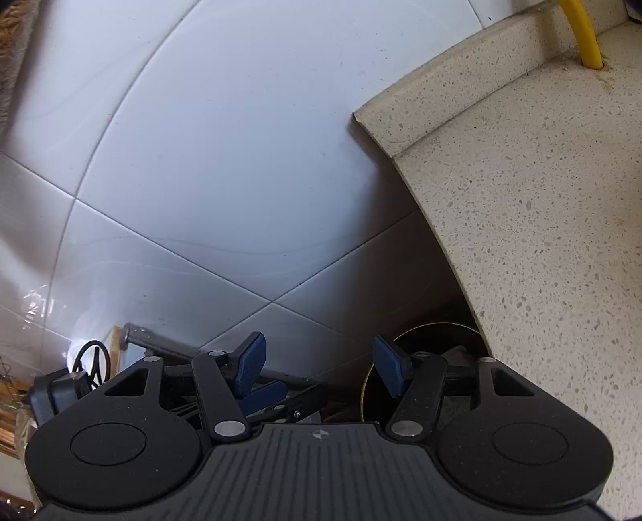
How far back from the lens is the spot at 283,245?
27.6 cm

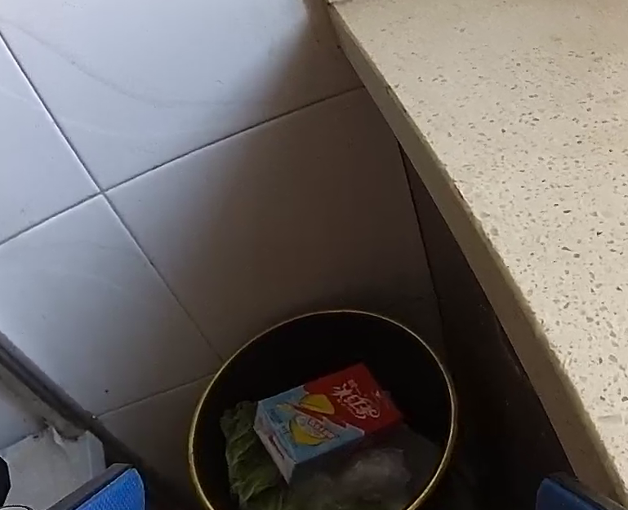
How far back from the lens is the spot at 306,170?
46.8 cm

